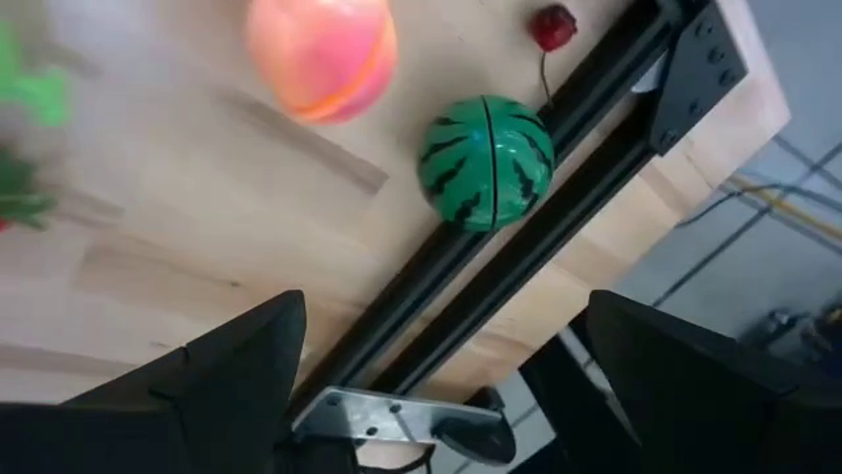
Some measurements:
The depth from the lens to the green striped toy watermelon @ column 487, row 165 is 0.173 m.
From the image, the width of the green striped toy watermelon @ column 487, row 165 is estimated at 0.057 m.
